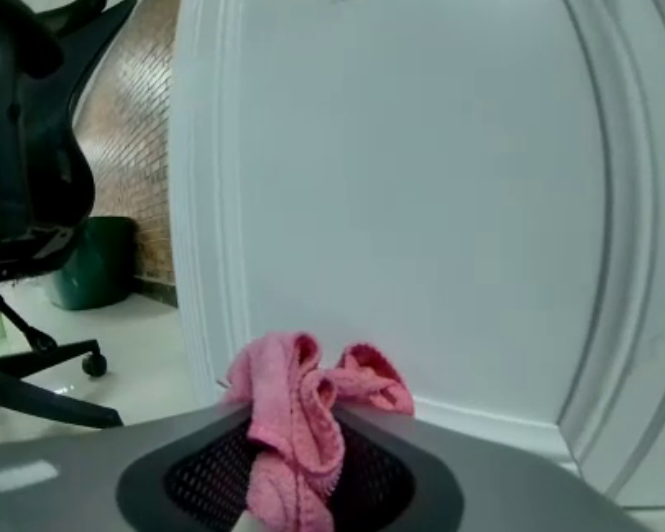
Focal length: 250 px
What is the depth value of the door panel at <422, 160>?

4.0 inches

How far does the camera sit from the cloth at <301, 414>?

3.3 inches

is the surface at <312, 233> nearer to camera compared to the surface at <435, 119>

nope

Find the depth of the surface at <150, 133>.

42.9 inches

